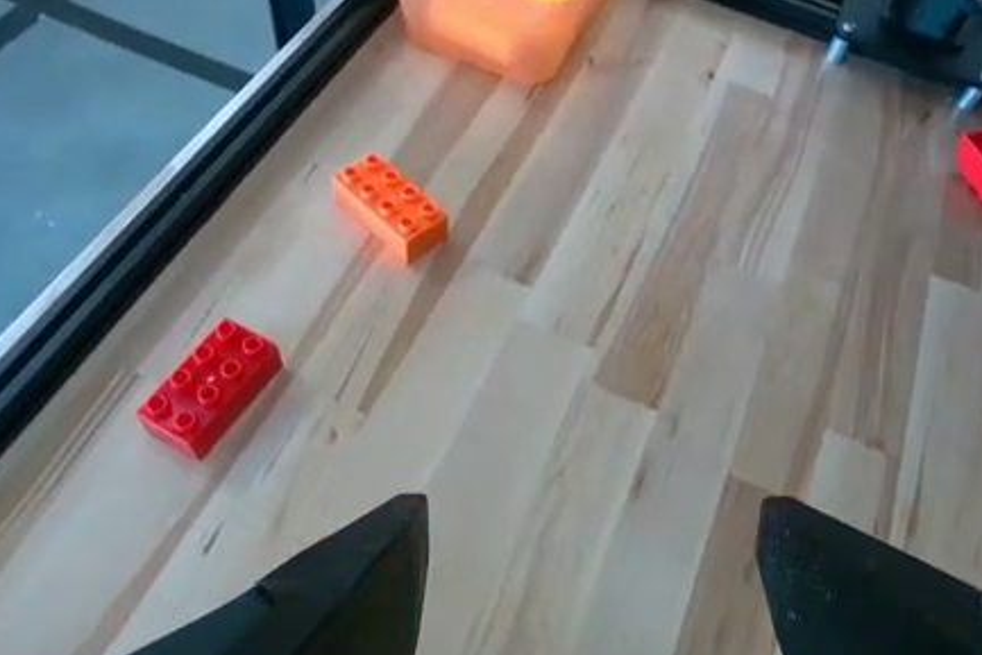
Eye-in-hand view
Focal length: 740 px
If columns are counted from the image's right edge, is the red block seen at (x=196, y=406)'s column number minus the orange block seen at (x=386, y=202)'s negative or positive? Positive
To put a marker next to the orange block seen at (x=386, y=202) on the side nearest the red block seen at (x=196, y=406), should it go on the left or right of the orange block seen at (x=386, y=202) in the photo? Left
